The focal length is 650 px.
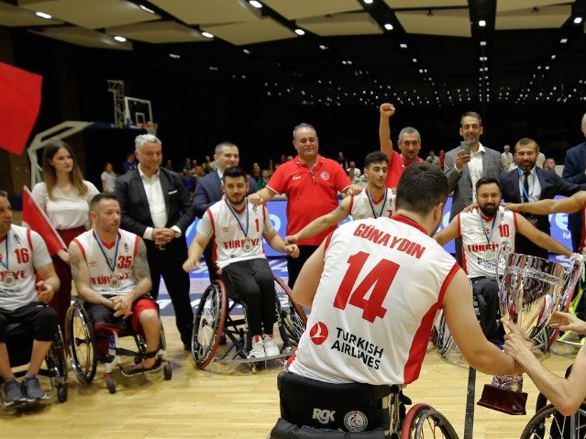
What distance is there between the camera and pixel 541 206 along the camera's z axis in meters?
4.66

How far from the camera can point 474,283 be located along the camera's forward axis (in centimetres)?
427

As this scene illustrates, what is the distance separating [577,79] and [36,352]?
17.6 meters

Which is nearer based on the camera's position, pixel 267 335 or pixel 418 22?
pixel 267 335

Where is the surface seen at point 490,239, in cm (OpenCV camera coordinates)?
(140, 14, 442)

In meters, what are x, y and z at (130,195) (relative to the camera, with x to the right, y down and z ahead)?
(-1.11, -0.13, 5.20)

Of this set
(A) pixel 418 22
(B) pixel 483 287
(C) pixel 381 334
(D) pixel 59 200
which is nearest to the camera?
(C) pixel 381 334

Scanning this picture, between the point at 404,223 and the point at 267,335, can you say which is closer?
the point at 404,223

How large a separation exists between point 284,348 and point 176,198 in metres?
1.42

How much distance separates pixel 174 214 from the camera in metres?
5.30

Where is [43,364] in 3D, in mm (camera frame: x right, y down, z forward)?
(-1561, 982, 4645)

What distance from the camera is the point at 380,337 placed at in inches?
75.7

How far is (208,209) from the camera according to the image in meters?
5.02

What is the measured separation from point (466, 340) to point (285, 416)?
0.61 metres

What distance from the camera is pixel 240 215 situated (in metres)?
4.92

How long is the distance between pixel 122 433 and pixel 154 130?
13.4 metres

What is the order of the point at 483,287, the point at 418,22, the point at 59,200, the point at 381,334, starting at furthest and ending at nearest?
the point at 418,22, the point at 59,200, the point at 483,287, the point at 381,334

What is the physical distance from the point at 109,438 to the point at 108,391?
868 mm

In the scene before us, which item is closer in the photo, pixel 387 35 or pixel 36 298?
pixel 36 298

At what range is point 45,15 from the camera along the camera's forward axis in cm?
1444

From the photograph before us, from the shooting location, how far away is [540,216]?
521 cm

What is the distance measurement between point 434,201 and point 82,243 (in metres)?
3.10

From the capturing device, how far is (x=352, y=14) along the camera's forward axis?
564 inches
